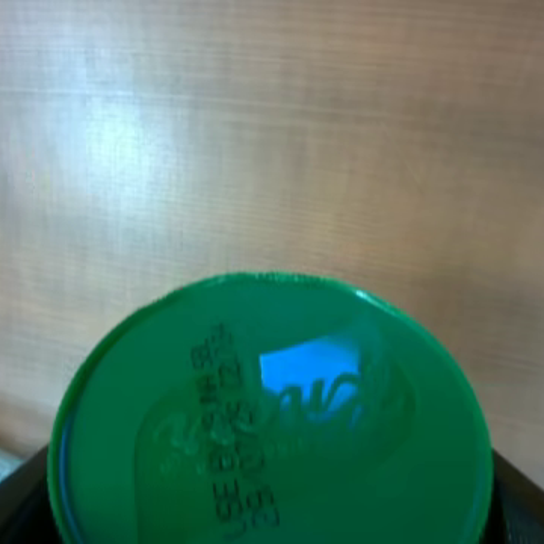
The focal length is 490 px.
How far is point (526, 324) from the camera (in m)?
0.178
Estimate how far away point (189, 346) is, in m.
0.070
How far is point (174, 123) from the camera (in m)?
0.200
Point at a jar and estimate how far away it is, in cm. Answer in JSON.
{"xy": [272, 408], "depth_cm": 6.6}
